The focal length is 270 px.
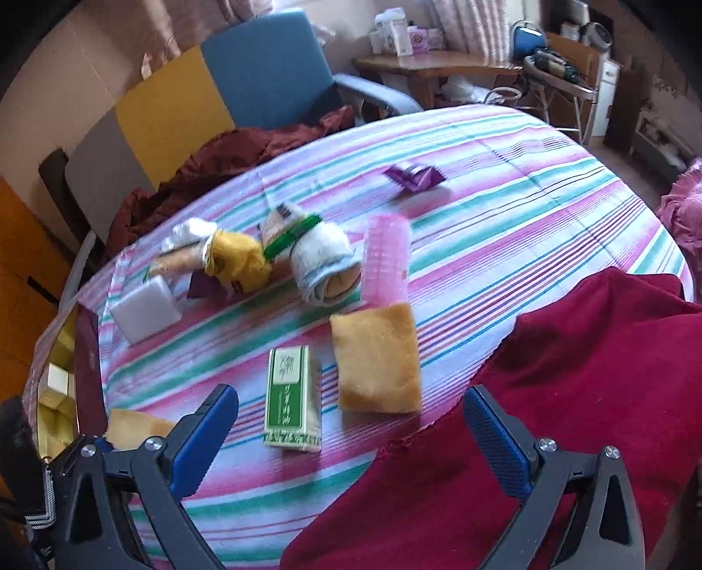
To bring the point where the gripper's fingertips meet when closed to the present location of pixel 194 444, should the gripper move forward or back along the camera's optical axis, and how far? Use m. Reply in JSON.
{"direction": "back", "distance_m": 0.060}

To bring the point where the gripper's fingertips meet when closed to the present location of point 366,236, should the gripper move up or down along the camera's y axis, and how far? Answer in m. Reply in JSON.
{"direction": "up", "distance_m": 0.087}

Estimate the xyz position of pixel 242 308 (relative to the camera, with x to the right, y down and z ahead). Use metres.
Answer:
(-0.108, 0.001, 0.257)

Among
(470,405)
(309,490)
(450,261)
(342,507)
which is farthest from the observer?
(450,261)

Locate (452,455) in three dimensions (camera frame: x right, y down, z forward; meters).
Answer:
(0.062, 0.091, 0.138)

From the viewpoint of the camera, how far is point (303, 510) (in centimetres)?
15.2

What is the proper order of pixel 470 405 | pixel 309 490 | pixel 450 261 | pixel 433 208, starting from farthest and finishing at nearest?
pixel 433 208 → pixel 450 261 → pixel 309 490 → pixel 470 405

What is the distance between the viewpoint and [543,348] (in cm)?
15.6

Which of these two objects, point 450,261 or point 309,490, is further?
point 450,261

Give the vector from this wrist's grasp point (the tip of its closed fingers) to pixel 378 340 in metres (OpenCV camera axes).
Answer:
(0.017, -0.015, 0.044)

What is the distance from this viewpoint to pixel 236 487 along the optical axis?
167 millimetres

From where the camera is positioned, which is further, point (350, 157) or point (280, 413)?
point (350, 157)

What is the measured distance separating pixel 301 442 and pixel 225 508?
10.9 centimetres

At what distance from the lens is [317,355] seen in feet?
0.700

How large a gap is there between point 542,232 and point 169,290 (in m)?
0.410

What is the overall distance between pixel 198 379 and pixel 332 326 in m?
0.153

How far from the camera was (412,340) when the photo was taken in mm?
171

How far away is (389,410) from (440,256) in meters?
0.147

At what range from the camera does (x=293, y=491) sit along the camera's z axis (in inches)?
6.32

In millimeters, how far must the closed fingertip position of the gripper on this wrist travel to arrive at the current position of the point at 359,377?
37

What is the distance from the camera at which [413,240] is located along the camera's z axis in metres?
0.252

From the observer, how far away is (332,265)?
207 mm

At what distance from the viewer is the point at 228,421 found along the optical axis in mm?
98

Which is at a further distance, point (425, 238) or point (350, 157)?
point (350, 157)

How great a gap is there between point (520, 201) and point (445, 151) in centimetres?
13.7

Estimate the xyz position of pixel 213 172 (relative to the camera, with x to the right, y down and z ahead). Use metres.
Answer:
(-0.284, -0.280, 0.459)
